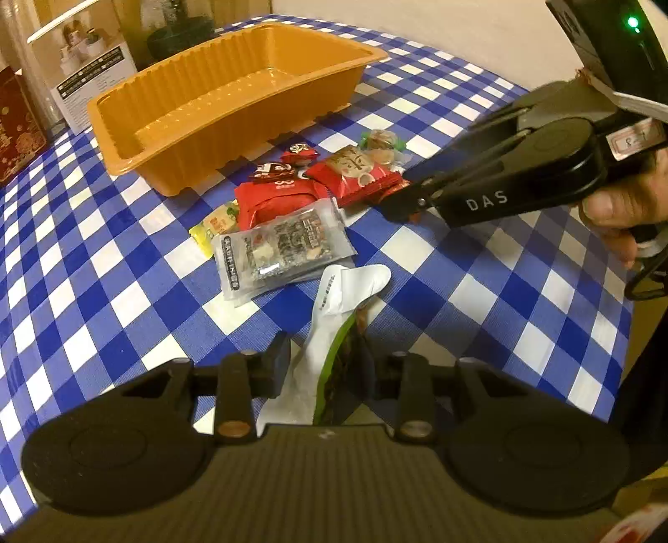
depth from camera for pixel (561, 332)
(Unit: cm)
17cm
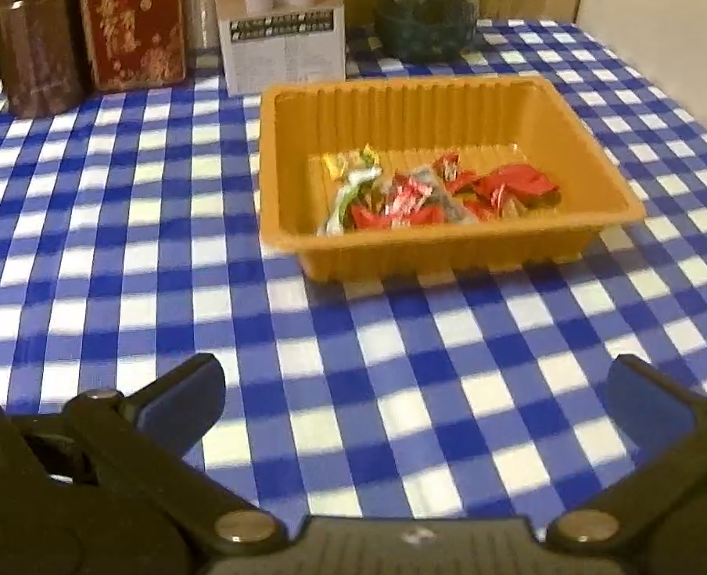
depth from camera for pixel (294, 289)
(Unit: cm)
42cm
